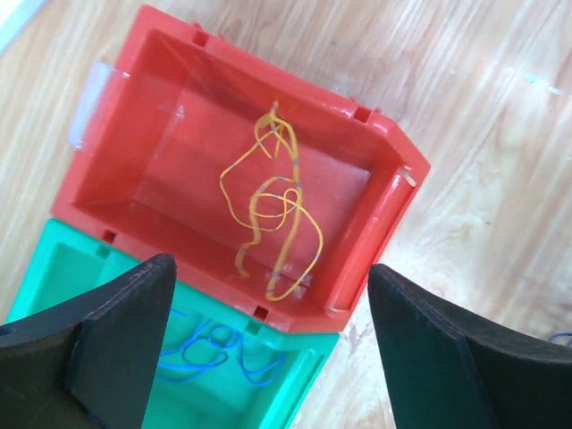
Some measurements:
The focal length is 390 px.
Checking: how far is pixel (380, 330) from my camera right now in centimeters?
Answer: Close to 13.2 centimetres.
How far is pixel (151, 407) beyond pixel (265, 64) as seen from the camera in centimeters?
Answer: It's 7.0 centimetres deeper.
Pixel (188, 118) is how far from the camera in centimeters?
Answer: Estimated at 26.8 centimetres.
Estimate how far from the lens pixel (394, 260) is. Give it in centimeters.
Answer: I'd estimate 27.7 centimetres.
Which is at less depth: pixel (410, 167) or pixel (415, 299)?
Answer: Looks like pixel (415, 299).
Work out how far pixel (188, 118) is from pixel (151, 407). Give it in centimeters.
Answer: About 20.3 centimetres.
